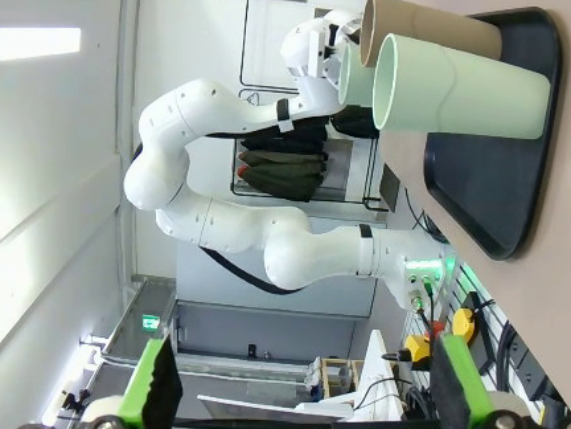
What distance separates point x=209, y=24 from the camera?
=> It's roughly 428.3 cm from the lens.
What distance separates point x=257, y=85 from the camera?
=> It's roughly 437.9 cm from the lens.
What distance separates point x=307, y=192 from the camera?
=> It's roughly 423.7 cm from the lens.
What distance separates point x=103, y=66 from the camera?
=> It's roughly 389.6 cm from the lens.
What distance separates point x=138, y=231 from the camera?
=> It's roughly 516.6 cm from the lens.
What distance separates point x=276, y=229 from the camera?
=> It's roughly 98.6 cm from the lens.
